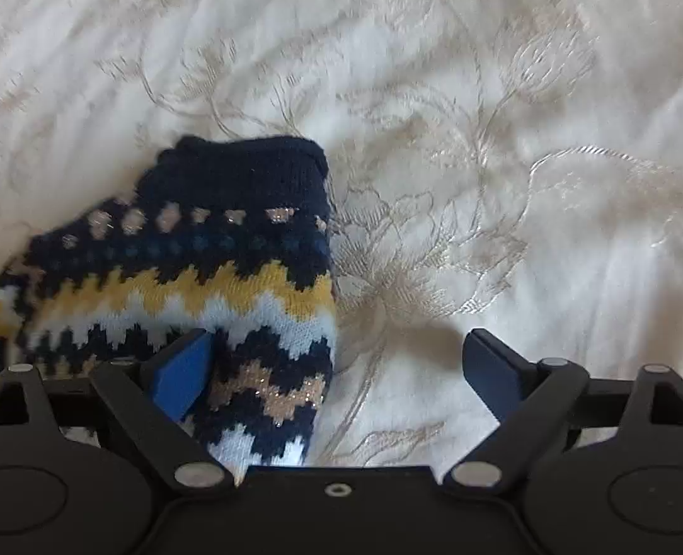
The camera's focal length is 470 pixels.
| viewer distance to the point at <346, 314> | 175 mm |
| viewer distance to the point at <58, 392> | 82 mm |
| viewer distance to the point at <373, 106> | 194 mm |
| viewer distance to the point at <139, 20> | 265 mm |
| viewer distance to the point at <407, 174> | 182 mm |
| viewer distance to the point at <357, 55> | 203 mm |
